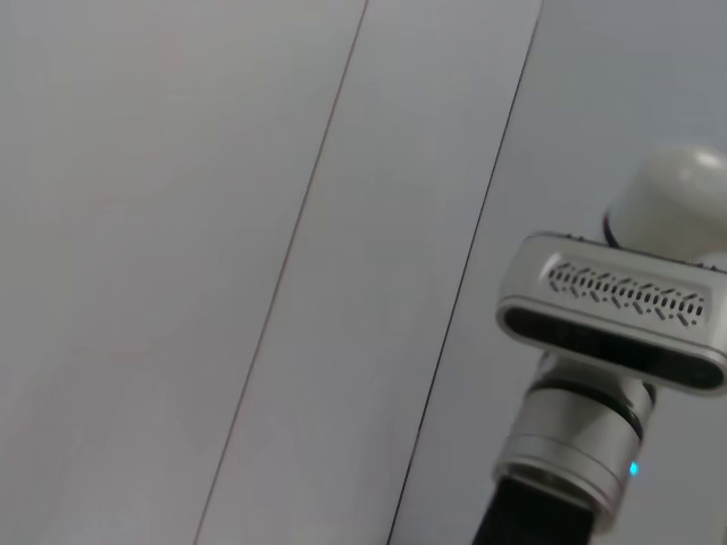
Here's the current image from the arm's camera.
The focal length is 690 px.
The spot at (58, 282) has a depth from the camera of 18.9 in.
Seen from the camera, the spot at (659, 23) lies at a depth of 38.4 in.
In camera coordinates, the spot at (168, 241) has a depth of 21.7 in.
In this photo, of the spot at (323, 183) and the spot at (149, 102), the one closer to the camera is the spot at (149, 102).
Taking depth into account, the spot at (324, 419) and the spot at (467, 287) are 12.9 in apart.
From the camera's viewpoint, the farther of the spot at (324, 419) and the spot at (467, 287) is the spot at (467, 287).
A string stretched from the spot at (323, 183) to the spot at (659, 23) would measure 23.3 in.
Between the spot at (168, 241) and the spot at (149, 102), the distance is 4.2 in.
